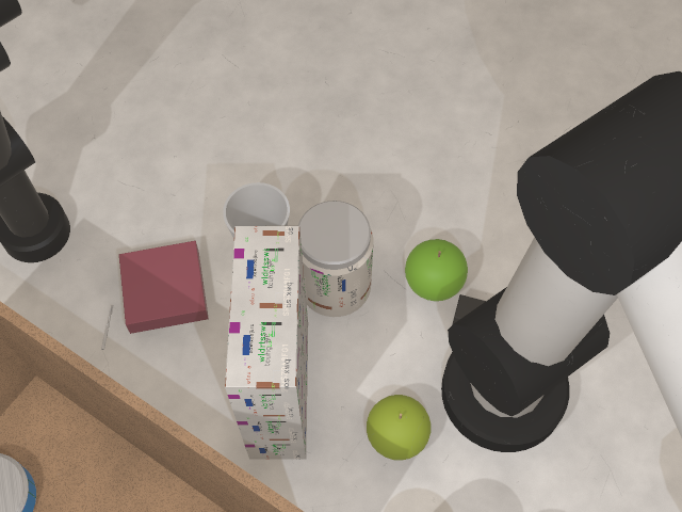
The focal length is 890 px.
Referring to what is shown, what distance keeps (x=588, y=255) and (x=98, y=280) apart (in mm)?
652

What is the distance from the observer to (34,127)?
1.143 meters

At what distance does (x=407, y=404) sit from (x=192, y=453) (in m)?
0.254

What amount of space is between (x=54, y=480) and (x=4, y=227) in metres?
0.303

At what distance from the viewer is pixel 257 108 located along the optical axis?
1156 mm

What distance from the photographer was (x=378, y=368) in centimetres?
98.4

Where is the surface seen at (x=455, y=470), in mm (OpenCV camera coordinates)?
(119, 224, 929)

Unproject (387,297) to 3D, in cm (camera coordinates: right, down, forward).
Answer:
(5.3, 4.7, 102.5)

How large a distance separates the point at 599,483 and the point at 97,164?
2.292ft

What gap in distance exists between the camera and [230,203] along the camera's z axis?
1001 mm

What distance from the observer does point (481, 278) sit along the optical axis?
1.036 meters

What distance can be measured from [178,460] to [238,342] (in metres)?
0.142

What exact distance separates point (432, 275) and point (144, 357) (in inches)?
13.09

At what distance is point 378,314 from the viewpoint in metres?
1.015

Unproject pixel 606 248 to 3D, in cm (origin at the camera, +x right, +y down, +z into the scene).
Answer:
(15.9, -0.5, 53.2)

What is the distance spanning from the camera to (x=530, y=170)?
0.558m

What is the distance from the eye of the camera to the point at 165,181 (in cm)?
110.2

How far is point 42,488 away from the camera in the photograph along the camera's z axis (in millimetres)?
919
